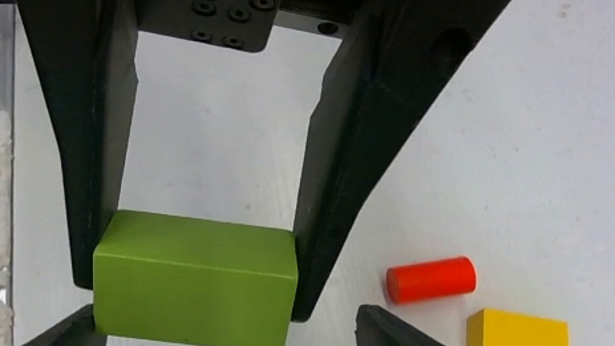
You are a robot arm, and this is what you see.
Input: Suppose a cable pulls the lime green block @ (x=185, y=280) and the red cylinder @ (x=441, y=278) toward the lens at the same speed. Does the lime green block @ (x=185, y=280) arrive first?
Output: yes
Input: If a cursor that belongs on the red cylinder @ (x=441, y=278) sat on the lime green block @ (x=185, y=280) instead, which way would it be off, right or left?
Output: left
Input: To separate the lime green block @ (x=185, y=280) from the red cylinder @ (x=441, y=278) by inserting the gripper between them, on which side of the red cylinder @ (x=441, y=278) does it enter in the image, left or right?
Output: left
